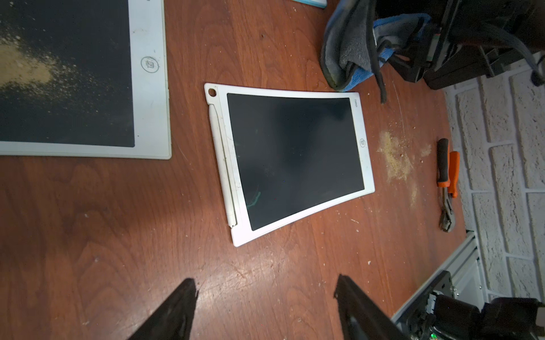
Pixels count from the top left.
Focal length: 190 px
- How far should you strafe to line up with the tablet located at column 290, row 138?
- right by 2.8 cm
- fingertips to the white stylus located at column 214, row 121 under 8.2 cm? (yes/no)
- no
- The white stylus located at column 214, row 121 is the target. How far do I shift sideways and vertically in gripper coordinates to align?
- left by 5.4 cm and up by 4.6 cm
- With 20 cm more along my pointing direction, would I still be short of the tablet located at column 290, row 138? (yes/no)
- no
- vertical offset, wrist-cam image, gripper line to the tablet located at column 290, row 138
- up by 1.8 cm
